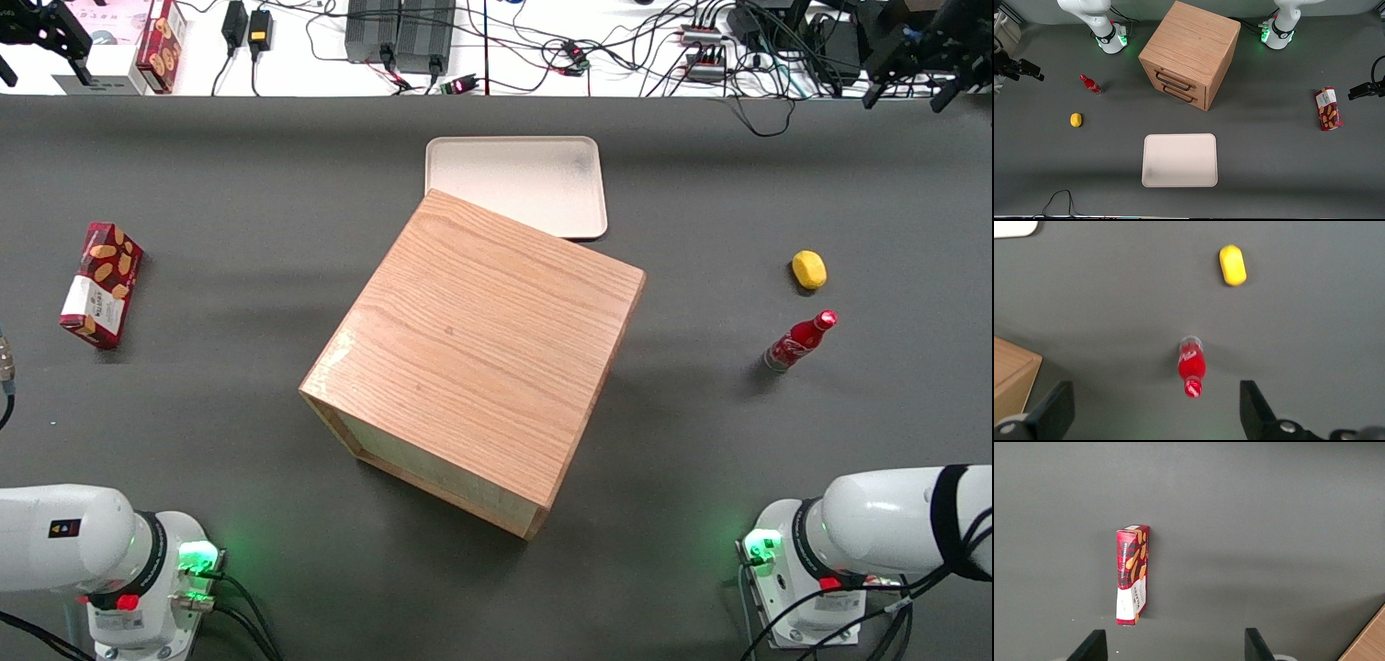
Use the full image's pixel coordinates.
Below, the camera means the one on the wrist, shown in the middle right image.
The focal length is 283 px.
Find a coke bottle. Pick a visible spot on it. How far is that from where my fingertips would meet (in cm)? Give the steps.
Where the fingertips would meet: pixel (1153, 385), depth ~ 15.5 cm
Coke bottle: pixel (1191, 366), depth ~ 49.7 cm
Forward = object depth - fingertip depth = 49.7 - 15.5 = 34.2 cm
Right of the fingertips ~ 4.5 cm
Down from the fingertips ~ 8.4 cm
Distance = sqrt(forward**2 + right**2 + down**2) = sqrt(34.2**2 + 4.5**2 + 8.4**2) = 35.5 cm
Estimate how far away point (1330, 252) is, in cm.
58.7
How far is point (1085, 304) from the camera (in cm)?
62.3
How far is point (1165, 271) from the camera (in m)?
0.604
